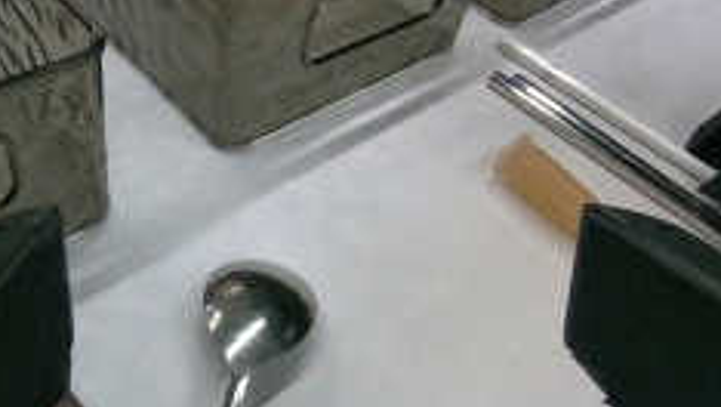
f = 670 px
The 3D distance between the surface at column 84, row 390 and the surface at column 414, row 248 comes to 12.7 centimetres.
The distance of the surface at column 580, row 32 from the surface at column 648, row 16 is about 5.5 centimetres.
Measured in 3D, the distance from the surface at column 368, row 334 to the surface at column 251, row 137 is 9.5 centimetres.
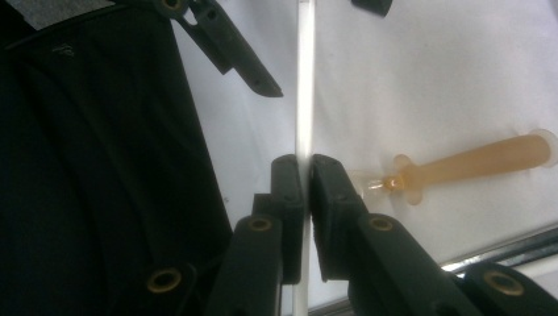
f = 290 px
The 3D distance between the surface at column 433, row 75 and the surface at column 258, row 32 comes to 10.8 centimetres.
The distance of the surface at column 350, row 20 from the surface at column 37, row 187 is about 22.8 centimetres.
Measured in 3D, the distance from the surface at column 150, row 173 to the surface at column 265, row 63 is 10.8 centimetres.
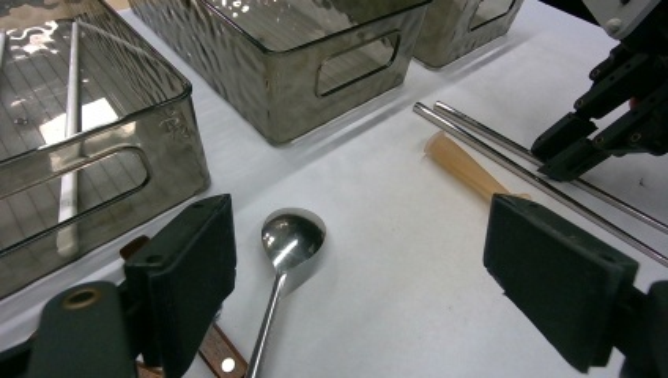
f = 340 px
The 3D distance between the surface at column 244, row 125 and the surface at column 259, row 218 comes to 8.6 centimetres.
The distance of the surface at column 114, row 68 from the surface at column 278, row 221 is about 20.7 centimetres.
Measured in 3D, the distance from the surface at column 486, row 276 to the surface at column 456, row 57 is 24.0 centimetres.
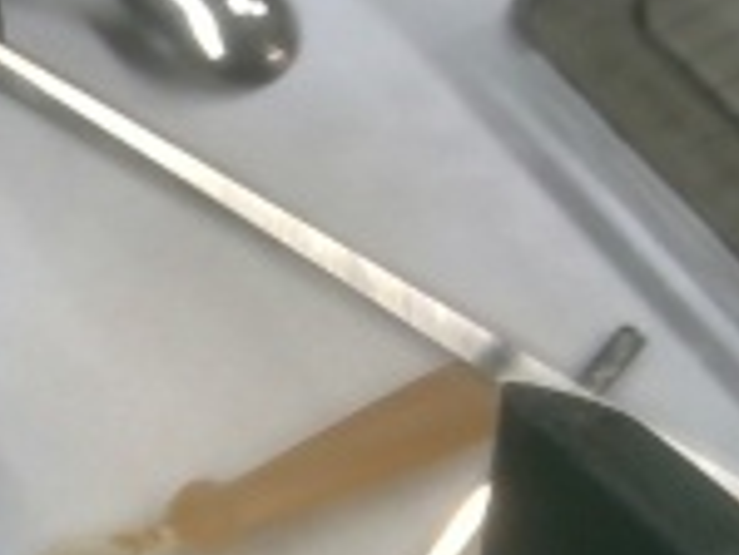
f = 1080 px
The 3D distance between the surface at column 691, row 180 and the surface at column 696, row 56 comes to 3.2 centimetres.
The distance of the surface at column 612, row 7 from the surface at column 399, row 250 is about 7.1 centimetres.
Measured in 3D, the distance from the surface at column 443, row 384 to the surface at column 37, row 175 is 10.9 centimetres.
